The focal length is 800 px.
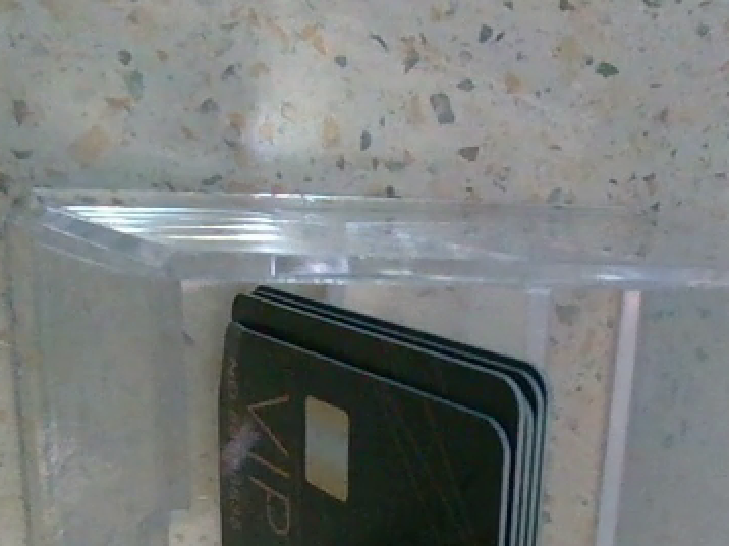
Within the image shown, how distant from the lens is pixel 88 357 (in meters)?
0.114

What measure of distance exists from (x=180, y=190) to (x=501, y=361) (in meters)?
0.060

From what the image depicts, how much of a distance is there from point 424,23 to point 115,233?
2.07 inches

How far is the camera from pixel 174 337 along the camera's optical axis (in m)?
0.113

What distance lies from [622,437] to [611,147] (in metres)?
0.051

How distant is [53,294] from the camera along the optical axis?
112mm

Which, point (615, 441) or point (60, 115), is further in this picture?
point (615, 441)

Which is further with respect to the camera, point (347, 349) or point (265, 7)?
point (265, 7)

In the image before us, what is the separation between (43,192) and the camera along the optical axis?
0.110 m

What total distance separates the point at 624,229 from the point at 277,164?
2.26 inches

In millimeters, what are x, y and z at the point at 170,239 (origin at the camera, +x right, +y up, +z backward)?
(-25, 4, -107)

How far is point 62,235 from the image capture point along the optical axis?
0.111m

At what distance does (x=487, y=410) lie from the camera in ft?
0.228

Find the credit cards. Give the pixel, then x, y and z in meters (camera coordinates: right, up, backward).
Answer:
(391,534), at (0.003, -0.027, -0.081)

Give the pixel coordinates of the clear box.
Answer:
(717, 371)

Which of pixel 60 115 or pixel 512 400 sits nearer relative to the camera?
pixel 512 400

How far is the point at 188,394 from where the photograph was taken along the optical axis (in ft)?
0.378

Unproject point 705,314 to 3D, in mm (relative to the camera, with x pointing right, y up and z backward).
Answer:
(61, -7, -138)

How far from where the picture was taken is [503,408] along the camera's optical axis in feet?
0.223
